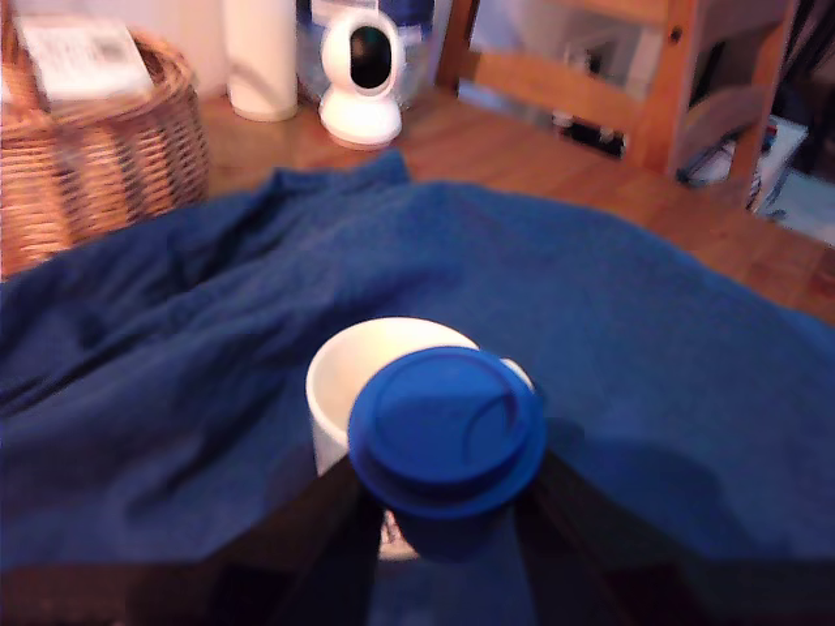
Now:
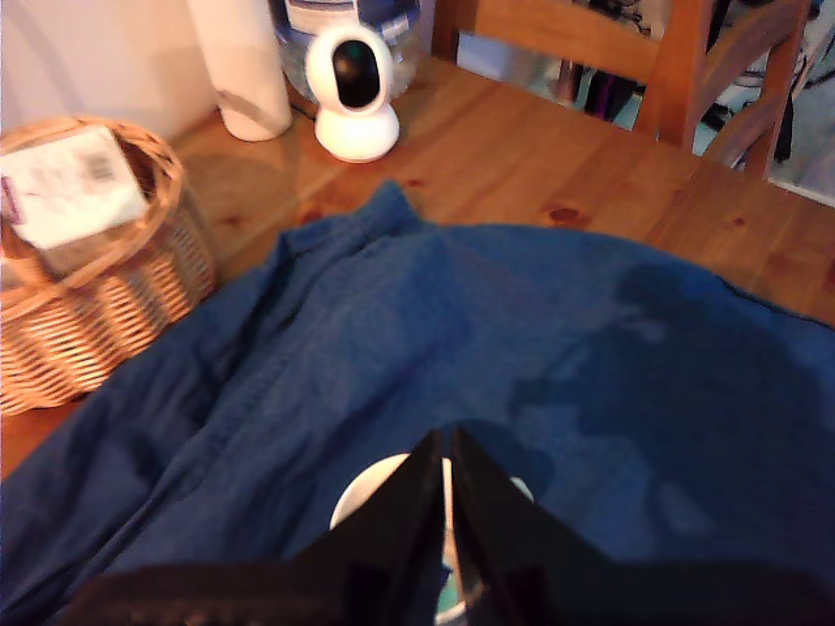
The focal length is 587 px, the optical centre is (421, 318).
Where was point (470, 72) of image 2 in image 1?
[470, 103]
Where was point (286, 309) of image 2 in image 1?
[272, 234]
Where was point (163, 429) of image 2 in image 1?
[121, 313]
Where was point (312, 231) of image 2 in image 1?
[307, 176]
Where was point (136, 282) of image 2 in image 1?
[126, 150]
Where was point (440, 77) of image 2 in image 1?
[442, 100]
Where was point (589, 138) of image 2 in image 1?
[580, 160]
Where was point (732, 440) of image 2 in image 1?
[730, 392]
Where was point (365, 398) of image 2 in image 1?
[352, 296]
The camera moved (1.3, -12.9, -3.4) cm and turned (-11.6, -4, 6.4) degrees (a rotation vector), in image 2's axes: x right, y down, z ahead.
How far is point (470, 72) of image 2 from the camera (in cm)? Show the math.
Match in image 1: (470, 103)
Lens distortion: small
Without the rotation = (470, 103) rotated by (11.6, 4, -6.4) degrees = (485, -54)
Shift in y = -54 - 72 = -126 px
Pixels from centre = -54 - 318 = -372 px
Depth = (focal length * move down - pixels from centre * move ahead) / shift = (587 * (-12.9) - (-372) * (-3.4)) / (-126) = (-7572.3 - 1264.8) / (-126) = -8837.1 / (-126) = 70.1 cm
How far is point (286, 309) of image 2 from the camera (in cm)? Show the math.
Match in image 1: (272, 234)
Lens distortion: small
Without the rotation = (272, 234) rotated by (11.6, 4, -6.4) degrees = (293, 126)
Shift in y = 126 - 309 = -183 px
Pixels from centre = 126 - 318 = -192 px
Depth = (focal length * move down - pixels from centre * move ahead) / shift = (587 * (-12.9) - (-192) * (-3.4)) / (-183) = (-7572.3 - 652.8) / (-183) = -8225.1 / (-183) = 44.9 cm
